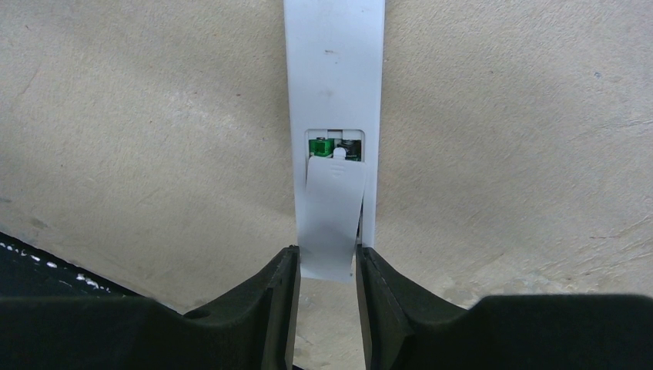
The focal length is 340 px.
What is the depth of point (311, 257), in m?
0.15
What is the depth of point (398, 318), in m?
0.07
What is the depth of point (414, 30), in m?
0.13
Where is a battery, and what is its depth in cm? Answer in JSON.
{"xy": [320, 146], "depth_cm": 13.5}
